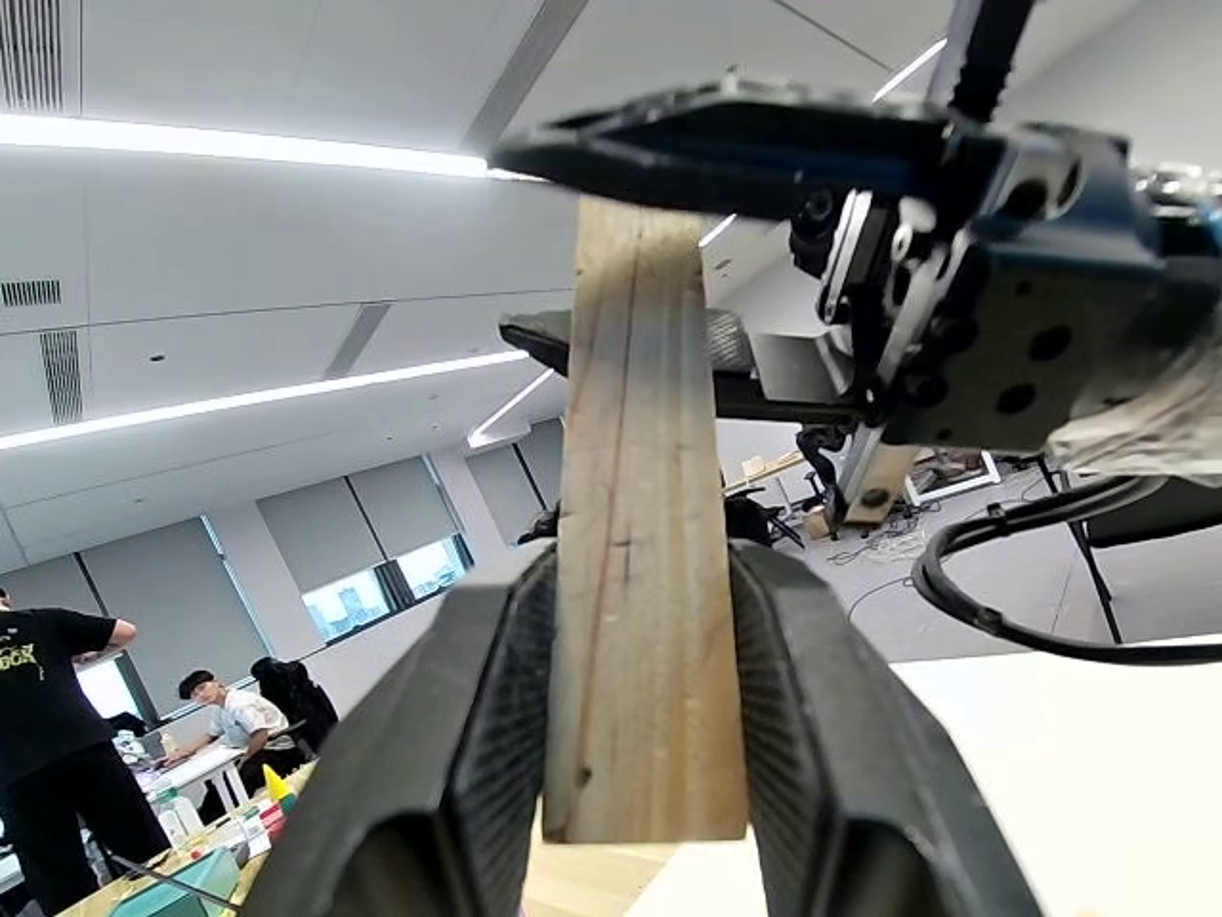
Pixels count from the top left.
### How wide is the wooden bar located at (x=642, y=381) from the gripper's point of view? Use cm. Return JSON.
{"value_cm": 2.6}

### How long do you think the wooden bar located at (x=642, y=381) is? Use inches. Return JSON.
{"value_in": 4.4}

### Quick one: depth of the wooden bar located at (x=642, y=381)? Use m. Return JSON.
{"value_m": 0.108}

